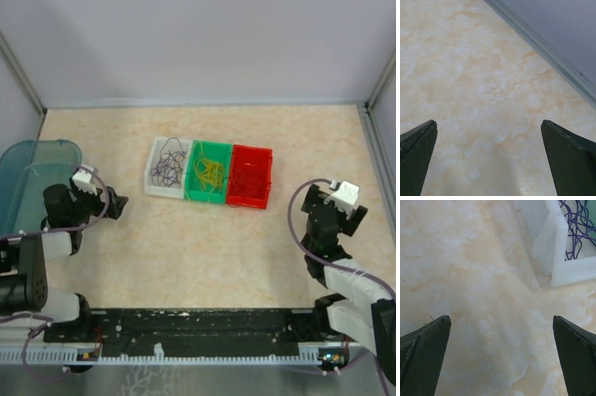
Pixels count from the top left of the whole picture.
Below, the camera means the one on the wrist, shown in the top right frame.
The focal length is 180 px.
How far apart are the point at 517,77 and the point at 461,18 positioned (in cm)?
19.3

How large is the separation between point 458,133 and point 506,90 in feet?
0.34

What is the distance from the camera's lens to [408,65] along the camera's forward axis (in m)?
0.30

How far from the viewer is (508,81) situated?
0.30 m

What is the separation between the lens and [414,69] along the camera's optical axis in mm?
301

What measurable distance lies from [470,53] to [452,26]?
8.6cm

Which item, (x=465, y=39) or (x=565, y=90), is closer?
(x=565, y=90)

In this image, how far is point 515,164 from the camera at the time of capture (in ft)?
0.76

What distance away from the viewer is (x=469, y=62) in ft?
1.04

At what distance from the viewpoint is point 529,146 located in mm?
244

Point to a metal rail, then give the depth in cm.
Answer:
(583, 87), 30.9 cm

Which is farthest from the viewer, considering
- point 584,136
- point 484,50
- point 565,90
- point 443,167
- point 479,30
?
point 479,30

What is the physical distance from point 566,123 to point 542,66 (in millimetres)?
113

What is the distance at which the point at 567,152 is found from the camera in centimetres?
10.0

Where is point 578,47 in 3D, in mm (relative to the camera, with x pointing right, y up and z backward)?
(158, 99, -347)

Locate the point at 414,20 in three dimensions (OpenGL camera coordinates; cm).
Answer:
(-17.6, 16.4, -36.9)

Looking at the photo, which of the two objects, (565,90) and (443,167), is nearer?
(443,167)

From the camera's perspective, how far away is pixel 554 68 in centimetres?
32.1
